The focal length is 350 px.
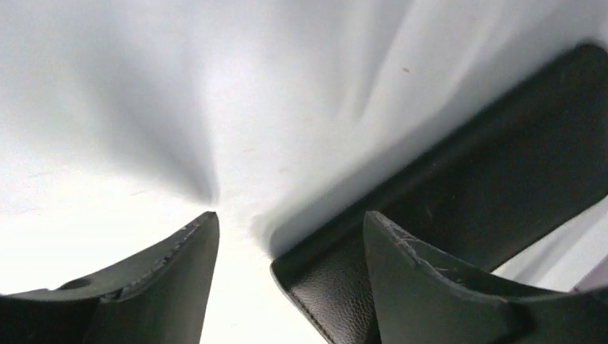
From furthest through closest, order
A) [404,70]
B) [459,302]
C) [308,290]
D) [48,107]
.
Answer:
[308,290]
[404,70]
[48,107]
[459,302]

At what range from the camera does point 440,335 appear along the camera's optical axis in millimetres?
73

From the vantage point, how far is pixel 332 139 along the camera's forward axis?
0.536 feet

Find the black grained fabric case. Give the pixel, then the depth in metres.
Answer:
(506, 168), 0.215 metres

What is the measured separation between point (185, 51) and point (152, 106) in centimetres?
2.2

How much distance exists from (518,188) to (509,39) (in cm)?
10.0

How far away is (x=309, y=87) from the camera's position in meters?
0.142

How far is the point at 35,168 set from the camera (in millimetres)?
111

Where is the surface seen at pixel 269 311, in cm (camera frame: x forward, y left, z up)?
(22.3, 2.3, -9.1)

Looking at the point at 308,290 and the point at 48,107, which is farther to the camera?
the point at 308,290

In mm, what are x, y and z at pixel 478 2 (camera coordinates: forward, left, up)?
(156, -78, 76)

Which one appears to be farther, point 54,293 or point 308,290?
point 308,290

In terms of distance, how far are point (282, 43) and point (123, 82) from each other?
0.183 feet

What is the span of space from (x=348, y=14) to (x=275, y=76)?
0.117 ft

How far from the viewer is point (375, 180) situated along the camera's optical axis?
0.194 m

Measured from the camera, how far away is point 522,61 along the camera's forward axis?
0.634 ft

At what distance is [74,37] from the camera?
0.097 m

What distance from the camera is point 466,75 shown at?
0.588 ft
